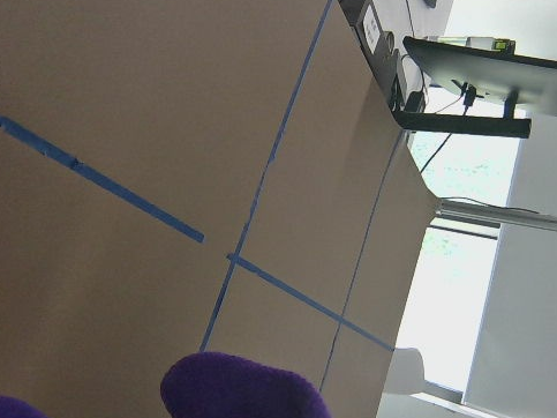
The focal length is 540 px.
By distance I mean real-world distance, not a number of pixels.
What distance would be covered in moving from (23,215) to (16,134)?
0.201ft

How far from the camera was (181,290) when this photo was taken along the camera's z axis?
584 mm

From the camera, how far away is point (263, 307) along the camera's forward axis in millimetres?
745

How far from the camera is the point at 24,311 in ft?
1.390

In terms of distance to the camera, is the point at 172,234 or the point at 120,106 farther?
the point at 172,234

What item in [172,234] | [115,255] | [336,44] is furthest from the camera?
[336,44]

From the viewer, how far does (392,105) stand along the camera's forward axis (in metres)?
1.163

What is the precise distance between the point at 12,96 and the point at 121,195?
0.132 meters

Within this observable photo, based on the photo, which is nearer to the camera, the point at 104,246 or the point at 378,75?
the point at 104,246

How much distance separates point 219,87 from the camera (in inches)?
22.76

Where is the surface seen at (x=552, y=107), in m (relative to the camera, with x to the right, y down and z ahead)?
(0.522, -0.192, 1.006)

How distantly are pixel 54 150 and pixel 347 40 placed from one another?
52.9 cm

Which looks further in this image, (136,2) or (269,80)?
(269,80)

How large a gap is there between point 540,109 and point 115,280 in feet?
2.925

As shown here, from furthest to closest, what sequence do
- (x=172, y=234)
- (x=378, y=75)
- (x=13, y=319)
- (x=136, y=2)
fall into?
1. (x=378, y=75)
2. (x=172, y=234)
3. (x=136, y=2)
4. (x=13, y=319)

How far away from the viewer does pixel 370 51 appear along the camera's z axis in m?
0.991

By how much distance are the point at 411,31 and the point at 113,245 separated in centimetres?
104.3

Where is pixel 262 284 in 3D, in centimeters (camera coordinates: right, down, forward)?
(-2.2, 10.2, 72.8)

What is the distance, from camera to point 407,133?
46.20 inches

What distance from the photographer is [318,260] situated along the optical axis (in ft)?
2.854

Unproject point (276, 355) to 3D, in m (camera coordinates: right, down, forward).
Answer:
(-0.003, 0.217, 0.800)

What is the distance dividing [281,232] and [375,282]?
0.425 meters

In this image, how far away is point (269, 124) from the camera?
67.3 cm
